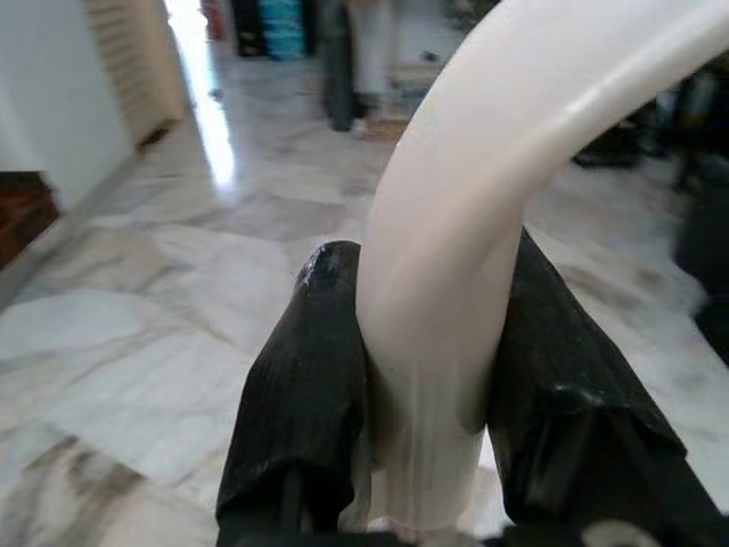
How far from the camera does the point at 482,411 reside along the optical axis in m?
0.072

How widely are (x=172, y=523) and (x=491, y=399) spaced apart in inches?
36.81

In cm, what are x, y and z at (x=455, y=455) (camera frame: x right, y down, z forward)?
(1.5, 3.1, 7.7)

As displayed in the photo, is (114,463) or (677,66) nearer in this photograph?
(677,66)

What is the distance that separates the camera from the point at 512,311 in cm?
6.5

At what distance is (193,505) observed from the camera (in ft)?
2.743

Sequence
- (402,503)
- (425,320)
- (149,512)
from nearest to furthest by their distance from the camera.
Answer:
(425,320) < (402,503) < (149,512)

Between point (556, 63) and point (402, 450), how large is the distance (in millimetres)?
63

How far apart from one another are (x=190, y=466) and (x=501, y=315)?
977 millimetres

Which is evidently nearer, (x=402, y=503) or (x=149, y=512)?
(x=402, y=503)

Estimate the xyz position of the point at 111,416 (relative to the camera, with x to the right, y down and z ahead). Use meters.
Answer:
(-0.542, 0.318, 0.982)

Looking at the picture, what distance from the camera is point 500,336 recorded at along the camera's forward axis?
0.063 metres

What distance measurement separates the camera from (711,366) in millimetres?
1026

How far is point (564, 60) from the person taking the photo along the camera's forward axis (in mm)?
65

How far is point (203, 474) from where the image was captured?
0.875 m

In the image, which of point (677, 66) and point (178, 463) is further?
point (178, 463)

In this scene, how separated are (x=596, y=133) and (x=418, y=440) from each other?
0.054 meters

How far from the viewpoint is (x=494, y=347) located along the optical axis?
6.3 cm

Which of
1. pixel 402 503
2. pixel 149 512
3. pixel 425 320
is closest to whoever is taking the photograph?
pixel 425 320

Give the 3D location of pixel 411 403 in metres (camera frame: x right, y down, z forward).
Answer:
(0.007, 0.020, 0.066)

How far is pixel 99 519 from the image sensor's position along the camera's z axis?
82.7 centimetres

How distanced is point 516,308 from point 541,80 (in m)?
0.033
